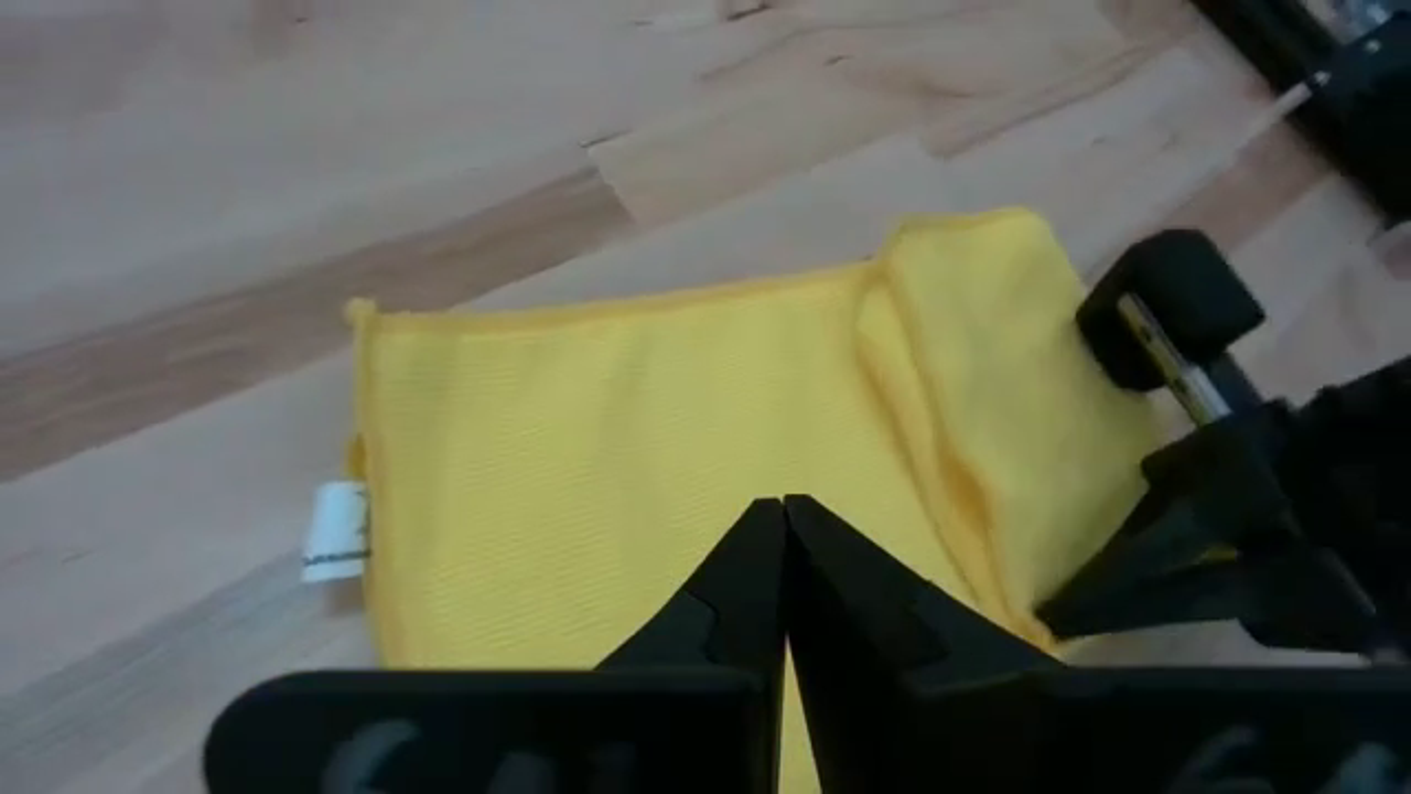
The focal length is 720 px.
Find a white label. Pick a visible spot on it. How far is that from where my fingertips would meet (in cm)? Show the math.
Where the fingertips would meet: pixel (778, 528), depth ≈ 11.0 cm
White label: pixel (338, 530), depth ≈ 17.3 cm
Ahead = object depth − fingertip depth = 17.3 − 11.0 = 6.3 cm
Right of the fingertips ≈ -10.1 cm
Down from the fingertips ≈ 1.2 cm
Straight-line distance = √(ahead² + right² + down²) = √(6.3² + (-10.1)² + 1.2²) = 12.0 cm
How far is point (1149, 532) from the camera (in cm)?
21.1
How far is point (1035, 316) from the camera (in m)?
0.27
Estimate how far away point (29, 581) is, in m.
0.15
